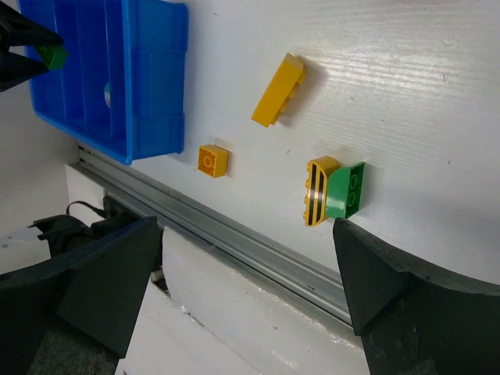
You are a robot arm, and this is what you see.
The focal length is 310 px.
Compared with the fingertips, the bright-blue divided plastic tray at (127, 44) sits off to the side by 133 millimetres left.
The yellow brick at (291, 73) lies roughly 169 millimetres from the fingertips.
Along the gripper's pointing direction, the bright-blue divided plastic tray at (127, 44) lies ahead of the fingertips by 239 millimetres.
With respect to the fingers, the small green plastic brick at (346, 180) is located on the right.
